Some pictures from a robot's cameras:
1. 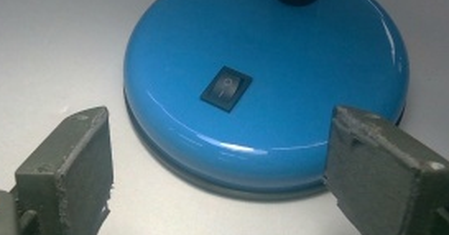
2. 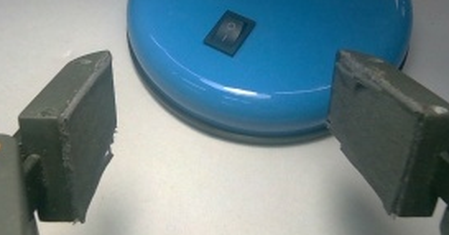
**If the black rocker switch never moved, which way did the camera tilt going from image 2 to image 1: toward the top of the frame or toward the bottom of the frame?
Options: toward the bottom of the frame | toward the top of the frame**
toward the top of the frame

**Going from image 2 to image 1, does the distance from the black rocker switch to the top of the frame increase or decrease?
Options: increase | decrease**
increase

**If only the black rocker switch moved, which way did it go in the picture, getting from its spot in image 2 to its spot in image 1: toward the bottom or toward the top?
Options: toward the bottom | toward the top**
toward the bottom

